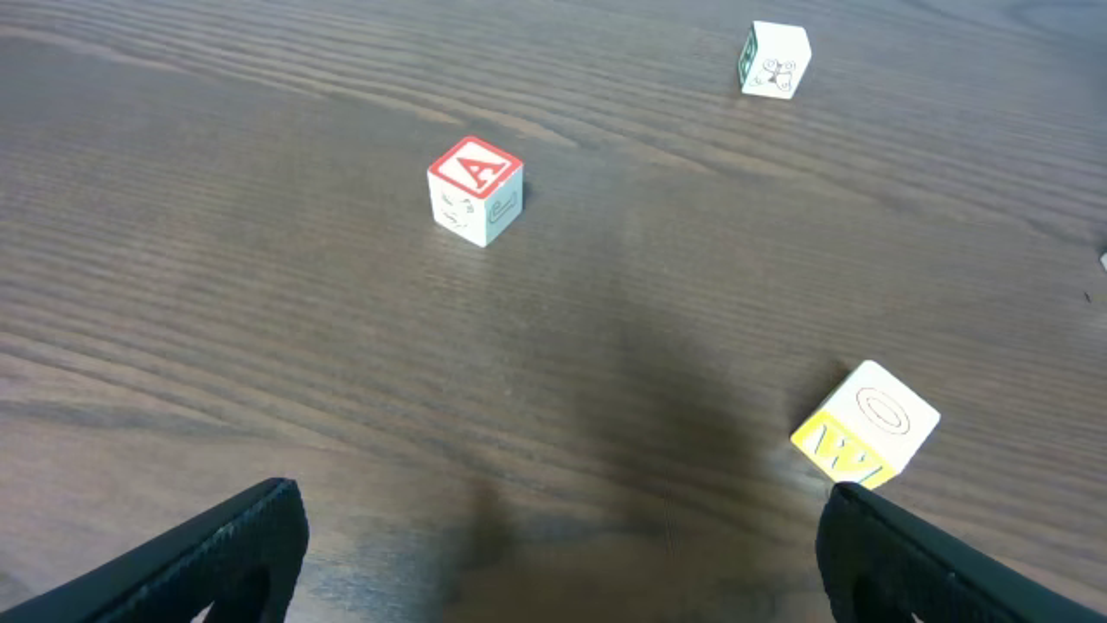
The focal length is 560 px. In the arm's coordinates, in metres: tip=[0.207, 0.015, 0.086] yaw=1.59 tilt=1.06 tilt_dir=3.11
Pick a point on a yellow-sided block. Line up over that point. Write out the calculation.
Yellow-sided block: at (839, 452)
Going straight down, the gripper lands at: (527, 596)
Offset right in the image ≈ 0.105 m
Offset up in the image ≈ 0.044 m
Image right, in the arm's axes = (cos(yaw), sin(yaw)) = (cos(1.59), sin(1.59)) = (-0.019, 1.000)
Image up, in the arm's axes = (-sin(yaw), cos(yaw)) = (-1.000, -0.019)
Move = offset right × image right + offset up × image up = 0.105 × (-0.019, 1.000) + 0.044 × (-1.000, -0.019) = (-0.046, 0.104) m
Target = tip + move = (0.207, 0.015) + (-0.046, 0.104) = (0.161, 0.119) m
Distance to move = √((-0.046)² + 0.104²) = 0.114 m
Lined up before moving (within 0.02 m)? 0.114 ≥ 0.02, so no
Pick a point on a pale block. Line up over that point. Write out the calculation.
Pale block: at (774, 59)
Going straight down, the gripper lands at: (527, 596)
Offset right in the image ≈ 0.125 m
Offset up in the image ≈ 0.267 m
Image right, in the arm's axes = (cos(yaw), sin(yaw)) = (cos(1.59), sin(1.59)) = (-0.019, 1.000)
Image up, in the arm's axes = (-sin(yaw), cos(yaw)) = (-1.000, -0.019)
Move = offset right × image right + offset up × image up = 0.125 × (-0.019, 1.000) + 0.267 × (-1.000, -0.019) = (-0.269, 0.120) m
Target = tip + move = (0.207, 0.015) + (-0.269, 0.120) = (-0.062, 0.135) m
Distance to move = √((-0.269)² + 0.120²) = 0.295 m
Lined up before moving (within 0.02 m)? 0.295 ≥ 0.02, so no
